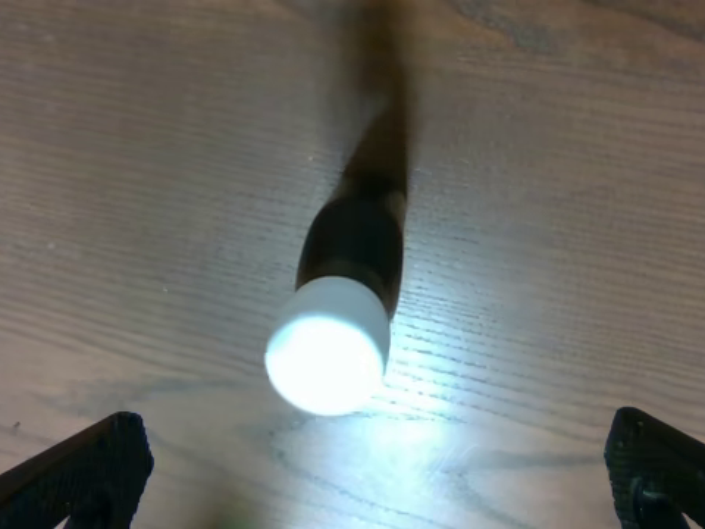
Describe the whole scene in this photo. A small object with a pale, rounded top and a dark body is seen from above on a brown, wood-grained surface. A bright reflection shines on the surface near it, and a dark shadow stretches away toward the top of the photo. Two black gripper fingers reach in from the lower corners.
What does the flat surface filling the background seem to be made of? Wood, or a wood-look material
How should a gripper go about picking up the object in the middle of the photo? Close the fingers gently around its sides and lift it straight up so it doesn't tip over.
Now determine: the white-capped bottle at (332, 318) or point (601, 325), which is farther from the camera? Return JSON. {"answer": "point (601, 325)"}
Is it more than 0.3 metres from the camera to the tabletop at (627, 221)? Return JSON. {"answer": false}
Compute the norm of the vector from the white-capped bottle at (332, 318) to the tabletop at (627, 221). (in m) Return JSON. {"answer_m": 0.155}
